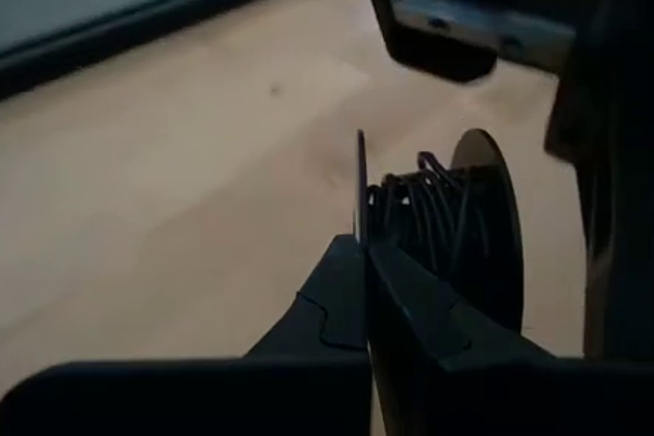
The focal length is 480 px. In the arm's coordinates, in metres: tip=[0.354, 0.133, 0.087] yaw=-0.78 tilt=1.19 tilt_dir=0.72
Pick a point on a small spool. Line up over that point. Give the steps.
Small spool: at (439, 223)
Going straight down, the gripper lands at: (312, 411)
Error right in the image ≈ 0.021 m
Error up in the image ≈ 0.015 m
Image right, in the arm's axes = (cos(yaw), sin(yaw)) = (cos(-0.78), sin(-0.78)) = (0.711, -0.703)
Image up, in the arm's axes = (-sin(yaw), cos(yaw)) = (0.703, 0.711)
Move = error right × image right + error up × image up = 0.021 × (0.711, -0.703) + 0.015 × (0.703, 0.711) = (0.025, -0.004) m
New position = tip + move = (0.354, 0.133) + (0.025, -0.004) = (0.379, 0.129) m
Distance to move = √(0.025² + (-0.004)²) = 0.025 m
Lined up before moving (within 0.02 m)? 0.025 ≥ 0.02, so no
